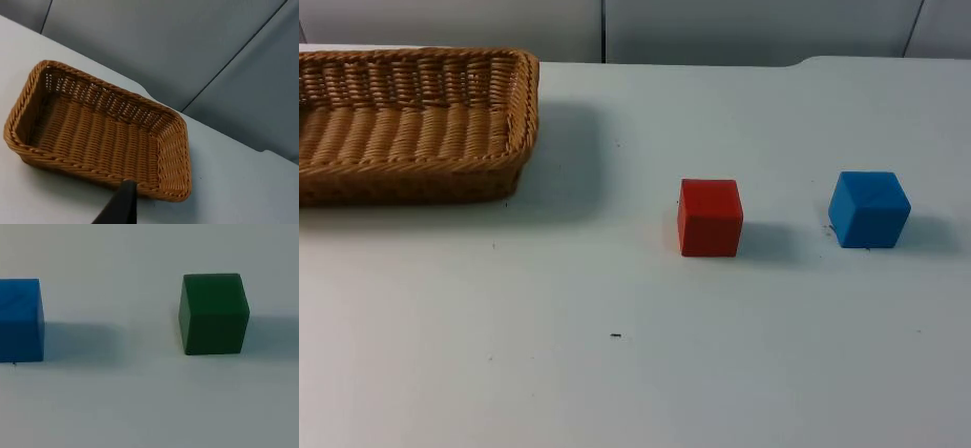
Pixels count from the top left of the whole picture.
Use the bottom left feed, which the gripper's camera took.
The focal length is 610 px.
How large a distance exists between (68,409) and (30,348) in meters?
0.062

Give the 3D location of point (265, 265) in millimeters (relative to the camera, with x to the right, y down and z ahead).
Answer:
(114, -69, 611)

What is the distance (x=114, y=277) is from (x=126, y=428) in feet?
0.588

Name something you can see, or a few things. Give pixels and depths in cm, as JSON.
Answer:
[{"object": "blue cube", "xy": [11, 320], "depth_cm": 47.1}, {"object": "green cube", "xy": [213, 314], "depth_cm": 48.9}]

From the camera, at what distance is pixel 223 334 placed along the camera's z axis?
19.93 inches

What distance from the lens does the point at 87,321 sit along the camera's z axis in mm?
545

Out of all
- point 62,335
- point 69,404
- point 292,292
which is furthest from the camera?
point 292,292

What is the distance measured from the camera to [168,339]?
1.752 feet

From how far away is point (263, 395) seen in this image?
19.47 inches

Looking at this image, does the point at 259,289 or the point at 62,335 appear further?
the point at 259,289

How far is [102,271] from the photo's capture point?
0.595 m

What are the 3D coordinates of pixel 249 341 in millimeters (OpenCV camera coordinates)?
(88, 5, 537)

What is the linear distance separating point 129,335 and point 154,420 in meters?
0.096

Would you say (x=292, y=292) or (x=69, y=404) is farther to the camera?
(x=292, y=292)

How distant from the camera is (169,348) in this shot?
52.7cm

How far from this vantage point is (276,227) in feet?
2.155

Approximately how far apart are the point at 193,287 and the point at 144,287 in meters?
0.083

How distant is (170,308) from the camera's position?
0.562 metres
